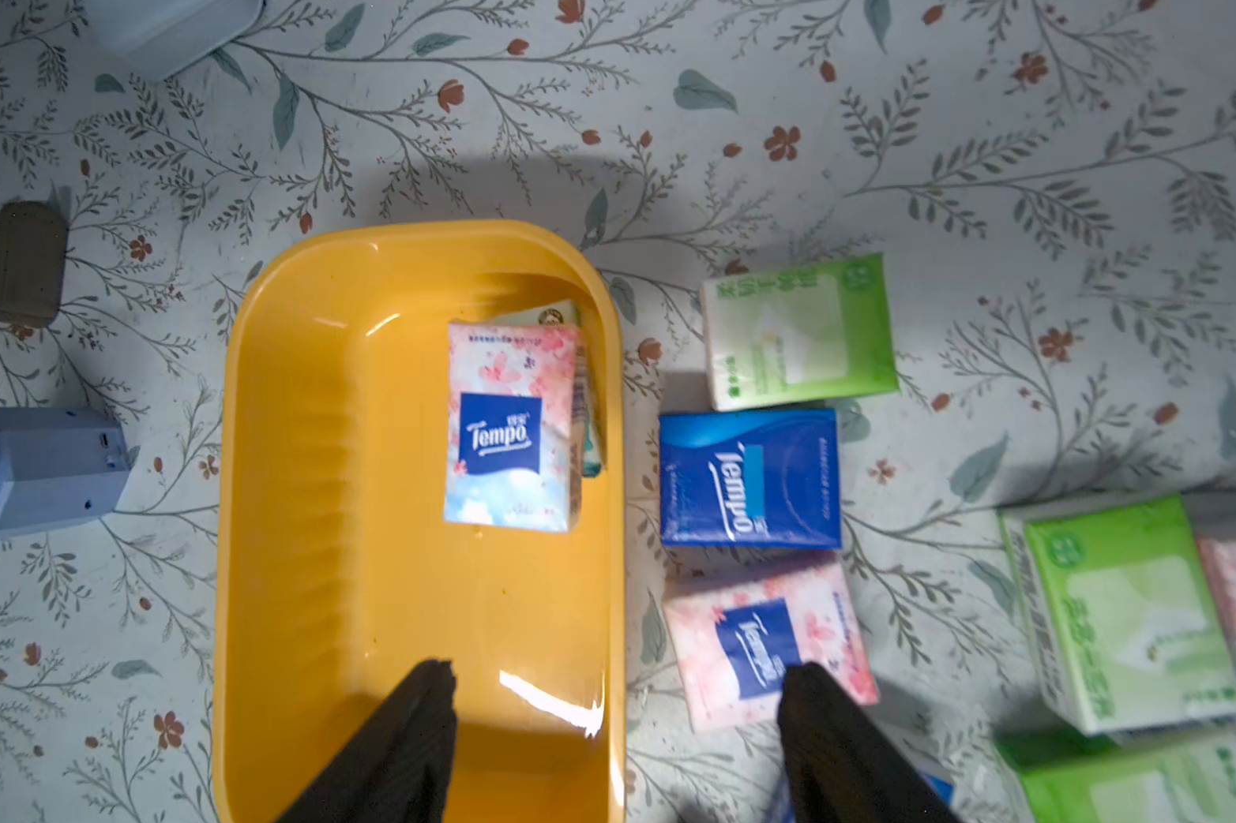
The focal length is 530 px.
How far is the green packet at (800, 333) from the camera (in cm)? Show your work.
True size ≈ 7.4 cm
Edges: (706, 346), (889, 321)
Size in the image = √((889 − 706)² + (346 − 321)²) = 185 px
Depth = focal length × true size / size in the image = 530 × 7.4 / 185 = 21.2 cm
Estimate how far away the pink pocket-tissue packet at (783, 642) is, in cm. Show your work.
True size ≈ 7.2 cm
Edges: (678, 667), (857, 625)
Size in the image = √((857 − 678)² + (667 − 625)²) = 184 px
Depth = focal length × true size / size in the image = 530 × 7.2 / 184 = 20.7 cm
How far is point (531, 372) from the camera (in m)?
0.20
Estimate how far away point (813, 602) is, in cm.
21.1
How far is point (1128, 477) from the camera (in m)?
0.22
